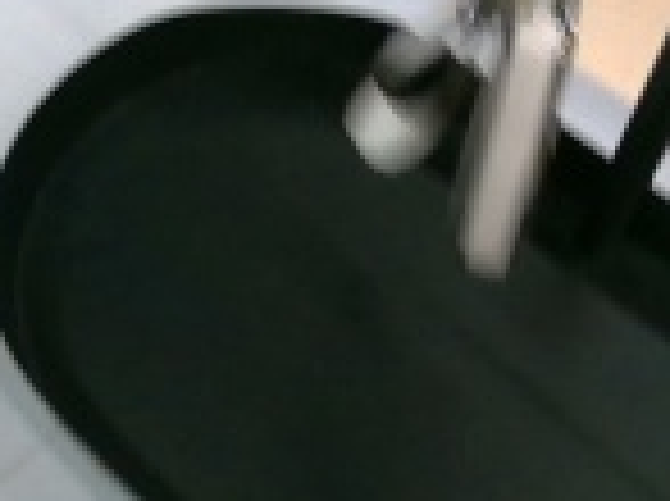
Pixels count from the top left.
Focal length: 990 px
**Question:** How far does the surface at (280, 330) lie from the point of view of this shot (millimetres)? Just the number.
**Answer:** 288

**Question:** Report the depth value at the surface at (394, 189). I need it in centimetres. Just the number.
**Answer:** 31.0

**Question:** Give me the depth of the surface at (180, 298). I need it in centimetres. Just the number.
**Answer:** 29.2

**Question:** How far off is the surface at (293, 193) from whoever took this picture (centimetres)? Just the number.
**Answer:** 30.9

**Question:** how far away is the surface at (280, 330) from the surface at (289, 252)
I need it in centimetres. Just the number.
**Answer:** 2.5

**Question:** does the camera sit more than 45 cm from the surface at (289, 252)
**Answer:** Nope

